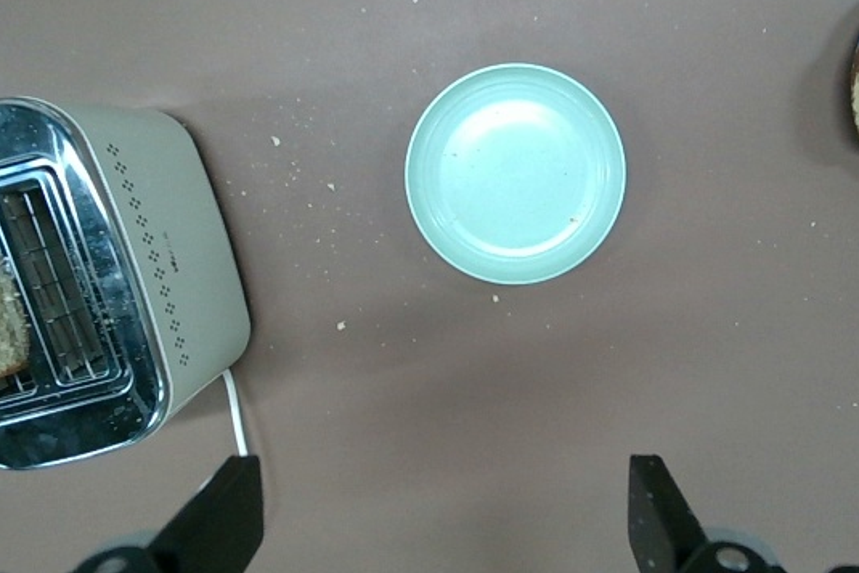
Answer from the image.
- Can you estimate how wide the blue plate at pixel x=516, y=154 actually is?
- roughly 19.9 cm
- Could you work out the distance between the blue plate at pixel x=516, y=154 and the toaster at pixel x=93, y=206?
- Somewhere around 33.5 cm.
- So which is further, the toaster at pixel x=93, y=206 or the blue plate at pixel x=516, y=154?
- the blue plate
